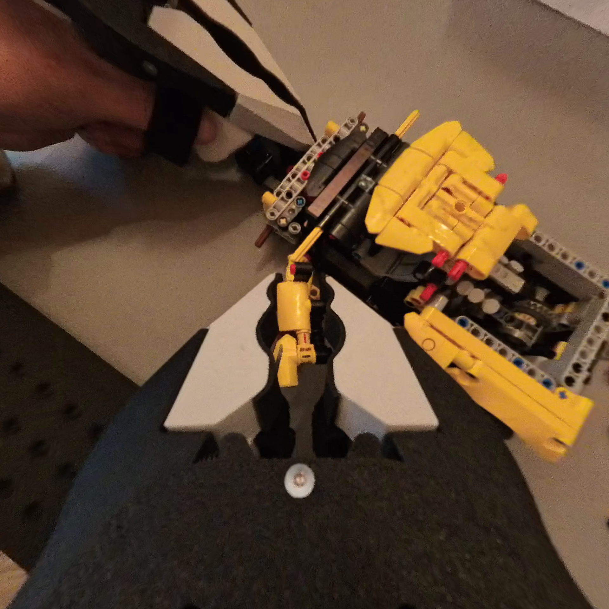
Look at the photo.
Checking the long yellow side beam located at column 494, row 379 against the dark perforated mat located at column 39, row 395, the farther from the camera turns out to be the dark perforated mat.
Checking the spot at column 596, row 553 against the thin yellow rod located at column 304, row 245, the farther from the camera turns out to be the spot at column 596, row 553.
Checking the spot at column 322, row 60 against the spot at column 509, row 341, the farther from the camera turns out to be the spot at column 322, row 60.
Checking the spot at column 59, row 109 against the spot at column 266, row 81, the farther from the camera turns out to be the spot at column 266, row 81.
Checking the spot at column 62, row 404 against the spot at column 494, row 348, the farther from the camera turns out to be the spot at column 62, row 404.
